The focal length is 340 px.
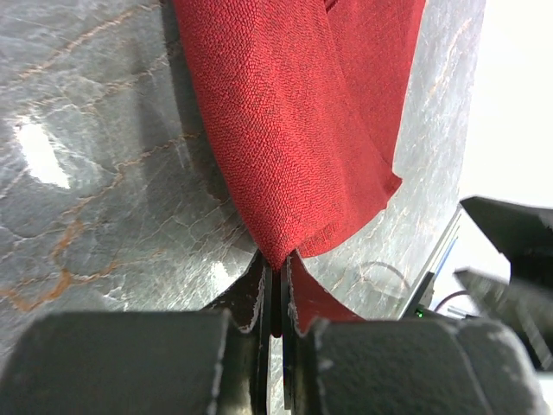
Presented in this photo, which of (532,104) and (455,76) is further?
(532,104)

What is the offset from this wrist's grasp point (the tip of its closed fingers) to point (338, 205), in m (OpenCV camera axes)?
(0.036, -0.021, 0.053)

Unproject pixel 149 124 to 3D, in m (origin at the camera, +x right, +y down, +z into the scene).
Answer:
(-0.047, -0.030, 0.121)

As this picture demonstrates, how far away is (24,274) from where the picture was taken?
0.10 metres

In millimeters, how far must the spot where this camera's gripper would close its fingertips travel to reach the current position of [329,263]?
121

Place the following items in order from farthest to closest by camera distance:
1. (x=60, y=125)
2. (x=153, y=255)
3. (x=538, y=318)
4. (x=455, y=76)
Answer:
1. (x=455, y=76)
2. (x=538, y=318)
3. (x=153, y=255)
4. (x=60, y=125)

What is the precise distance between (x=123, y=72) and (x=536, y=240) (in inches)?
11.13

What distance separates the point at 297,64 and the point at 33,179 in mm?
120

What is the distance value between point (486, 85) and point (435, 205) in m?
0.24

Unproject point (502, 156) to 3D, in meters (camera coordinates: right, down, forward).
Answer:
(0.400, -0.096, 0.607)

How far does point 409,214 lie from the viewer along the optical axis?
406mm

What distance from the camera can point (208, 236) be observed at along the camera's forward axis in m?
0.15

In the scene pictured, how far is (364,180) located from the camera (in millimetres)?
259

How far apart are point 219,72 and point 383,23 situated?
163 millimetres

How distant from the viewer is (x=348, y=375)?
0.099 ft

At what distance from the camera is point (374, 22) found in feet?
0.72

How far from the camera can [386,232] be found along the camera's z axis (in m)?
0.35

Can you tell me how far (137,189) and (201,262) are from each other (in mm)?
48

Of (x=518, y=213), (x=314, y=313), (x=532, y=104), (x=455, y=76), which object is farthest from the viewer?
(x=532, y=104)

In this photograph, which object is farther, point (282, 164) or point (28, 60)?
point (282, 164)

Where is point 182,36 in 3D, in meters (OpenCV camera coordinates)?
(-0.035, -0.061, 0.118)

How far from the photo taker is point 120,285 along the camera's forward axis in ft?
0.41

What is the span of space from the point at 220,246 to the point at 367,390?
0.14 m

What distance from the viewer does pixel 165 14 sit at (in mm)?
116

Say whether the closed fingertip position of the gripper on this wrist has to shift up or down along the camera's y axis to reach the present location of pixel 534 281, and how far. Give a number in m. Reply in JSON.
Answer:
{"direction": "down", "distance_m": 0.036}

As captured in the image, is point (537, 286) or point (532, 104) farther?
point (532, 104)

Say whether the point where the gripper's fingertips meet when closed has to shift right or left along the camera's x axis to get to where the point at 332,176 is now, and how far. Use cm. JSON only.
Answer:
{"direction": "right", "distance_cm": 3.1}
